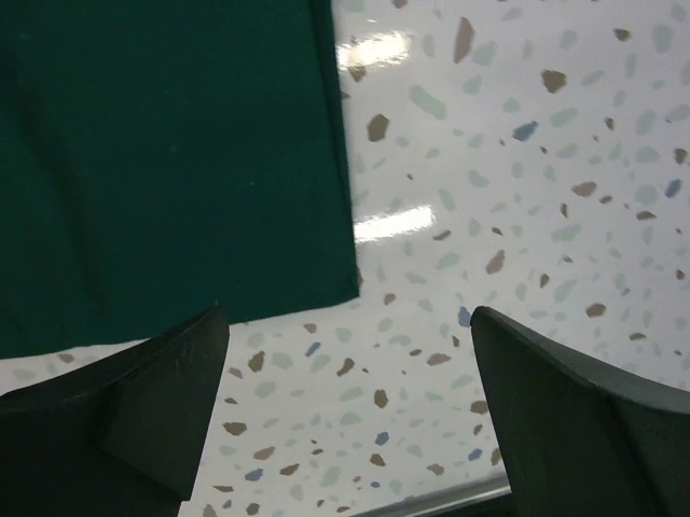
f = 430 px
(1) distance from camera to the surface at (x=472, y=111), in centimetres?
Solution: 29.9 centimetres
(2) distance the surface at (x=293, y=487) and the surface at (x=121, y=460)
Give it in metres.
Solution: 0.359 metres
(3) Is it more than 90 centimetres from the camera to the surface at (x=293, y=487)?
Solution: No
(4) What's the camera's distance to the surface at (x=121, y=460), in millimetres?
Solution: 80 millimetres
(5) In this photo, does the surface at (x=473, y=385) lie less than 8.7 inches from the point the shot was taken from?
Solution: No
